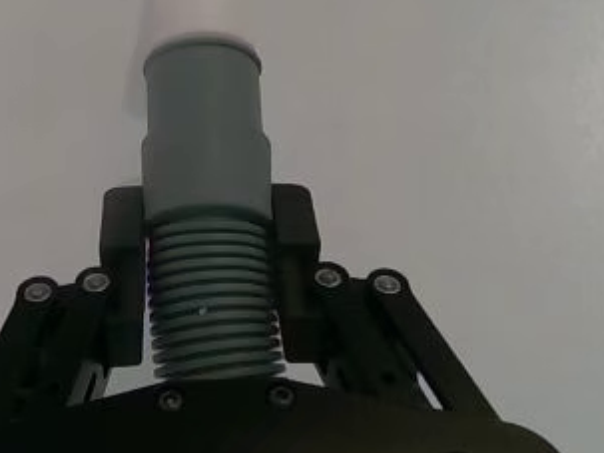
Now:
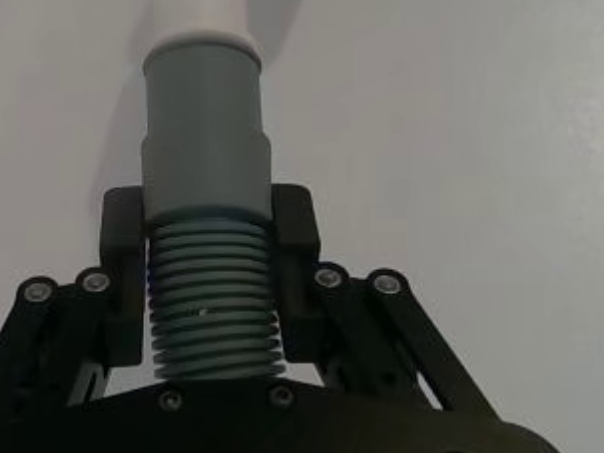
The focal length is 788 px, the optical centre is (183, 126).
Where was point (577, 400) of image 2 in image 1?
out of view
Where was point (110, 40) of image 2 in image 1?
out of view
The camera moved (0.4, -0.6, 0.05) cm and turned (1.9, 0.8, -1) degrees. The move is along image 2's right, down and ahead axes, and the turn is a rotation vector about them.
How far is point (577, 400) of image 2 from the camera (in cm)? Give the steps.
In image 1: out of view, so can't triangulate
Estimated depth: about 21.3 cm
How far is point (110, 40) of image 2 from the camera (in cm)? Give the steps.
In image 1: out of view, so can't triangulate
Estimated depth: about 29.1 cm
